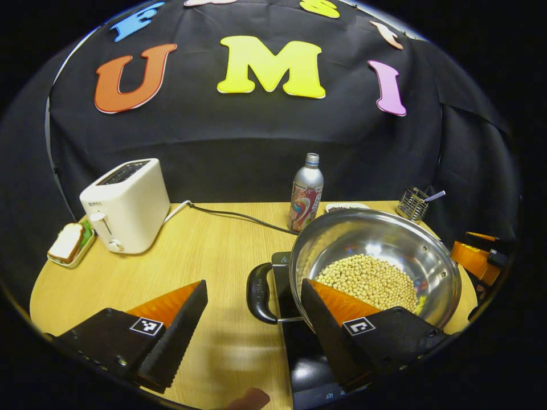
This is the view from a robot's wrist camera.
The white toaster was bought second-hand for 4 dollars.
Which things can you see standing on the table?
a toaster, a bottle, a metal pan, a wire mesh holder and bread on a green dish
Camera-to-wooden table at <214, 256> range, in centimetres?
31.2 cm
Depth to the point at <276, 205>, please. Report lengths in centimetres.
48.2 cm
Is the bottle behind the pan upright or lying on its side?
upright
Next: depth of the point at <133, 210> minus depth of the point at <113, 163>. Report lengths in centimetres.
-16.2 cm
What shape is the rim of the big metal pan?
round
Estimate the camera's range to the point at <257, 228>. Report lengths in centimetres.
39.8 cm
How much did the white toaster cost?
4 dollars
